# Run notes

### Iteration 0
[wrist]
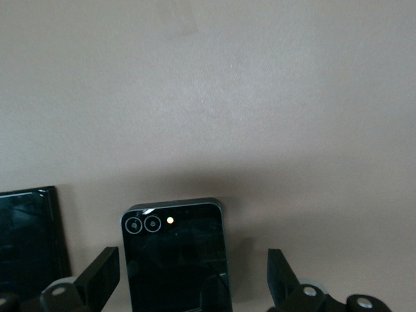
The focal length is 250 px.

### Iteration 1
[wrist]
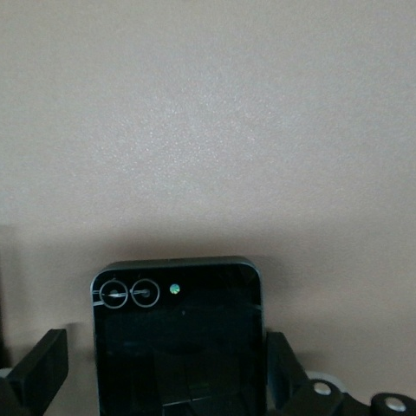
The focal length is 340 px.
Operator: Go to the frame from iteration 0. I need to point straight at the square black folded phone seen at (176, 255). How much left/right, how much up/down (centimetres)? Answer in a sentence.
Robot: 1.2 centimetres to the left and 0.4 centimetres down should do it.
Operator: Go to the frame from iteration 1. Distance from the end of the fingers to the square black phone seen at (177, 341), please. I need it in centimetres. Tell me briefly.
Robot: My estimate: 3.1 centimetres.
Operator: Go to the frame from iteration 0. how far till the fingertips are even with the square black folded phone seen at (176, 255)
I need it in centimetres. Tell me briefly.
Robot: Looks like 0.5 centimetres.
